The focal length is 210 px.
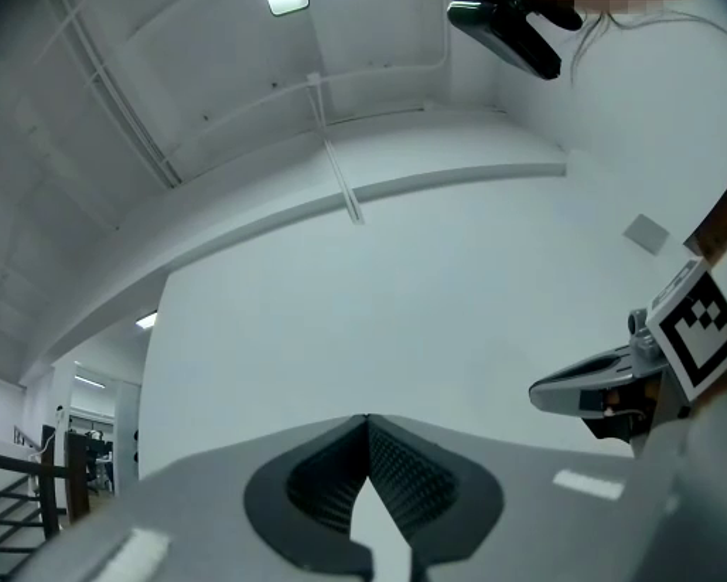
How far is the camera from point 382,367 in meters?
0.526

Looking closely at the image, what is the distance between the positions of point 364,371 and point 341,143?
143.3cm

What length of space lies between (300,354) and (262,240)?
23.28 inches

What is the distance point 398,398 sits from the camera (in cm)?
47.5

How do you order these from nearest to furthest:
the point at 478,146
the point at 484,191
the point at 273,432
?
the point at 273,432 → the point at 484,191 → the point at 478,146

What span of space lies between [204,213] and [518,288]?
5.505 feet

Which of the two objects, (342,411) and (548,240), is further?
(548,240)

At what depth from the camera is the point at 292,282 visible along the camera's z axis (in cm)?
73.6

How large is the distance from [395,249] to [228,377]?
69.8 centimetres

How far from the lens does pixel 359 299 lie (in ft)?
2.138

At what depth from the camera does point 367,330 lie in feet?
1.941

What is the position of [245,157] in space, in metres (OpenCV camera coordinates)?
(-0.976, -1.125, 1.528)

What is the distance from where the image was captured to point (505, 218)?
0.757 meters

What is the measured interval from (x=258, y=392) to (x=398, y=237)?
693mm

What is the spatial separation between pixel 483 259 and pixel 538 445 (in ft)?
1.864

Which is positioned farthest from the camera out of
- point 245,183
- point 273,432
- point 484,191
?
point 245,183

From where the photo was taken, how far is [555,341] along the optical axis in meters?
0.469

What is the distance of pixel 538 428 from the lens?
363 millimetres

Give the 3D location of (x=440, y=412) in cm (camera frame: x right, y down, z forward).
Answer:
(18.3, 28.6, 43.8)

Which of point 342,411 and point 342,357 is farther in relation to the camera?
point 342,357

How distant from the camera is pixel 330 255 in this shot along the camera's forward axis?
0.775 meters

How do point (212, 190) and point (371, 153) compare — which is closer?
point (371, 153)

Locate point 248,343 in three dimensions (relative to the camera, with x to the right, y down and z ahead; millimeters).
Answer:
(-376, 165, 633)
